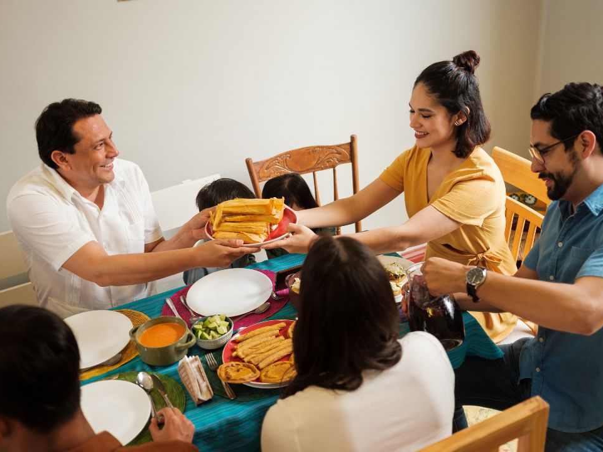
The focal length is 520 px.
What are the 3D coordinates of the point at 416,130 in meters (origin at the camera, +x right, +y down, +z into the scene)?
(0.45, -0.37, 2.05)

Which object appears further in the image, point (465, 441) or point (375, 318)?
point (375, 318)

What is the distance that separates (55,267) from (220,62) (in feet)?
4.95

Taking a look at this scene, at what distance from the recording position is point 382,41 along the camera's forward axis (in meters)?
3.25

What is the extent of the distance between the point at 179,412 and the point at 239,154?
6.79ft

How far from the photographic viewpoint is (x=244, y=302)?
176cm

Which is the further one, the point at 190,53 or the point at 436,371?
the point at 190,53

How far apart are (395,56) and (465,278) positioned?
2281mm

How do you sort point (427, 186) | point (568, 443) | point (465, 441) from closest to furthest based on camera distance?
1. point (465, 441)
2. point (568, 443)
3. point (427, 186)

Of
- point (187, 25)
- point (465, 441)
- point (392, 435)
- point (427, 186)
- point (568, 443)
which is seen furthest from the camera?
point (187, 25)

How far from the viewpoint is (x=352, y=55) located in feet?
10.6

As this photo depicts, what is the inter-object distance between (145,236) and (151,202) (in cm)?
16

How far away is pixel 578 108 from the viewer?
4.66ft

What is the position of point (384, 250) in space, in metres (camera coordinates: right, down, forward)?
(0.32, 0.09, 1.98)

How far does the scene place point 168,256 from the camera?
1.93m

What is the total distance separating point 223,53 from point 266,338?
193 cm

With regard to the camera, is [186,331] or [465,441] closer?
[465,441]

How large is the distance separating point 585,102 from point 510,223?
3.27ft

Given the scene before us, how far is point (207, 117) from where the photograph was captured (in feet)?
9.88

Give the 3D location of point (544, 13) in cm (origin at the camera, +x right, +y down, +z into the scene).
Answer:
(163, -143, 346)

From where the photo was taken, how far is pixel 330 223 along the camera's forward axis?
236 cm

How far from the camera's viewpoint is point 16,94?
8.56 feet

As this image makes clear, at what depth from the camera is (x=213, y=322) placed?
5.19 ft
